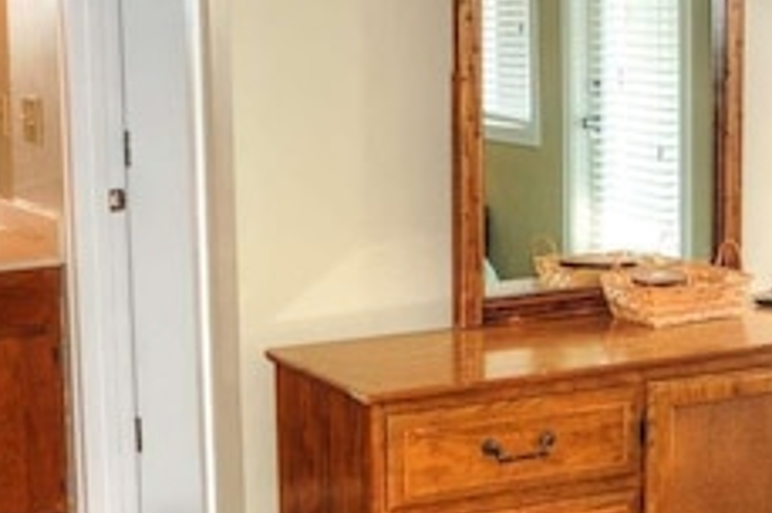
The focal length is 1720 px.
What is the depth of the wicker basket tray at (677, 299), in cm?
369.9
